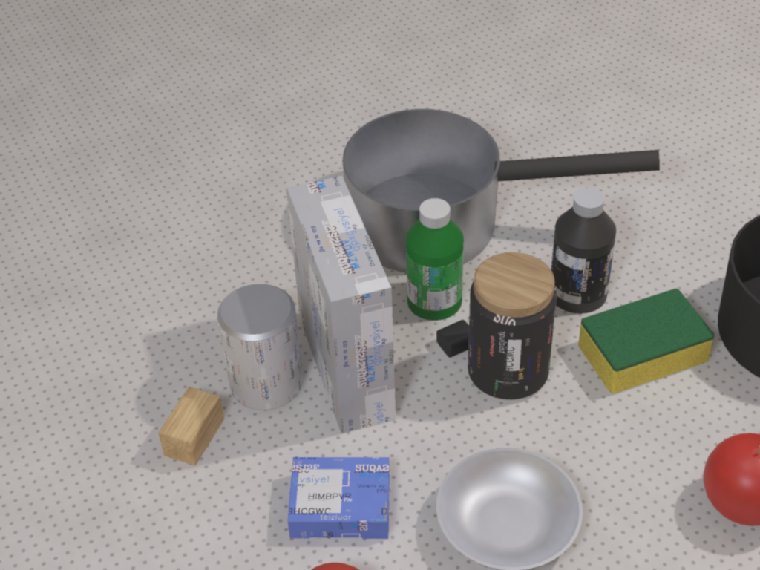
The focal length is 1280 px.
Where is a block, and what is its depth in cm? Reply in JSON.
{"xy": [191, 426], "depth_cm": 120.3}
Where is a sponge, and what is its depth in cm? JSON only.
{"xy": [645, 340], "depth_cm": 125.8}
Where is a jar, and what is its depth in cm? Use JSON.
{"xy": [510, 325], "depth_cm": 117.9}
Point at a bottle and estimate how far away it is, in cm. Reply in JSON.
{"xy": [583, 253], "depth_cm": 127.8}
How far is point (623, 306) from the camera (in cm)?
129.1
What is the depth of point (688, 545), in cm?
114.1
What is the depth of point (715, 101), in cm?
158.4
